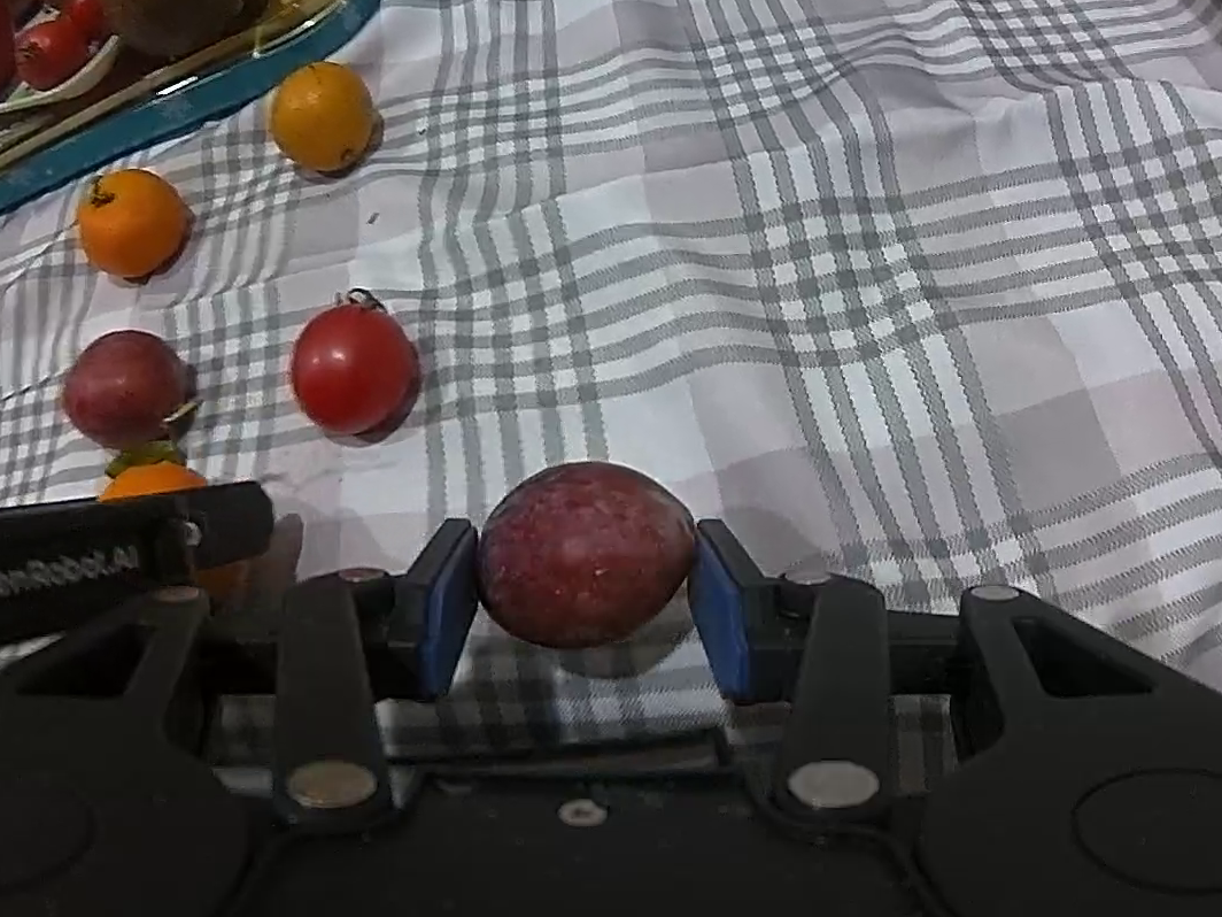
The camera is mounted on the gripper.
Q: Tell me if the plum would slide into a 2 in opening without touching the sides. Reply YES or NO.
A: YES
